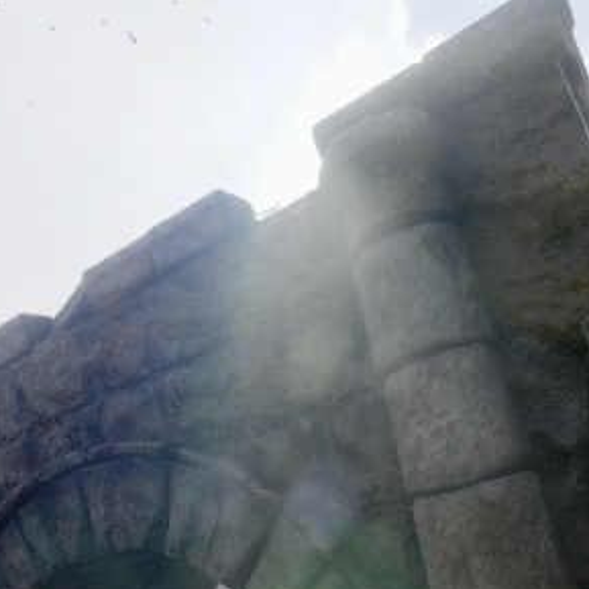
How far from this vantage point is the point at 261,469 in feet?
12.5

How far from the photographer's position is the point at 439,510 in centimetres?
283

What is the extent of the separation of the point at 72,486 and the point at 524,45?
157 inches

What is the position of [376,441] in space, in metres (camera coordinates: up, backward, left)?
(-0.80, -3.41, -0.44)

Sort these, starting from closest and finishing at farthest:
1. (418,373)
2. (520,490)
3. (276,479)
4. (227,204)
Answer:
(520,490)
(418,373)
(276,479)
(227,204)

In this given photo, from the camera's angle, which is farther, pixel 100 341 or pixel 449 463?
pixel 100 341

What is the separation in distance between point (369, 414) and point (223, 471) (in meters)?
1.00

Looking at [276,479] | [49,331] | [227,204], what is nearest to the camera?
[276,479]

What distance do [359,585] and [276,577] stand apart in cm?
61

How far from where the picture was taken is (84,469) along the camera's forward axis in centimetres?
462

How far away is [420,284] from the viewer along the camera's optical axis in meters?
3.15

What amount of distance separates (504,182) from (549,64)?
56 cm

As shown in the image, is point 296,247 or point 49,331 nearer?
point 296,247

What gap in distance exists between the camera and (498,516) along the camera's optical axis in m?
2.69

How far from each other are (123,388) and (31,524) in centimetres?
141

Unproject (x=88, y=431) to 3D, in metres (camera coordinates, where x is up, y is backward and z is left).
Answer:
(-1.02, -4.72, 1.50)

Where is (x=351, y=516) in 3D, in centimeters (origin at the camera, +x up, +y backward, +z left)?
(-122, -341, -32)

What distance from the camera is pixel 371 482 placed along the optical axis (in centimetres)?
338

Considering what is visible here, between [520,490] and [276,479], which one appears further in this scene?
[276,479]

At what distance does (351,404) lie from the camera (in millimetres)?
3550

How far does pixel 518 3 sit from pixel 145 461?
3.36 m

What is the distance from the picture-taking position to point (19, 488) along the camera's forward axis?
4.87 meters

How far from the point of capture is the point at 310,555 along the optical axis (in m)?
3.47
